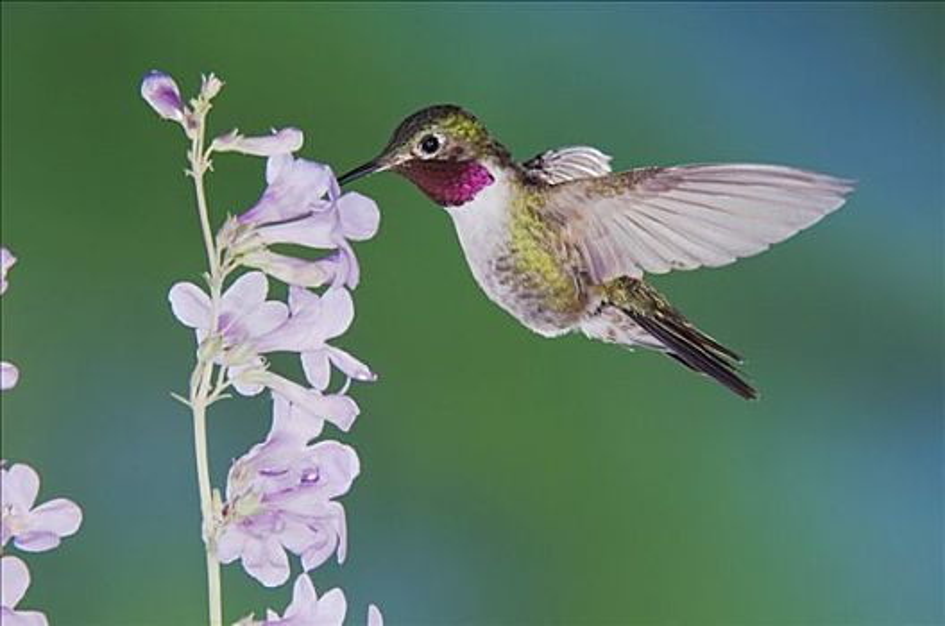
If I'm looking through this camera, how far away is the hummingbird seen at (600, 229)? approximately 47.7 cm
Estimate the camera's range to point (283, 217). approximately 37.6 cm
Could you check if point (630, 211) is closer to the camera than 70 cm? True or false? true
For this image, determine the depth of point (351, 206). approximately 37.2 cm
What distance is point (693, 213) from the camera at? approximately 45.2 cm
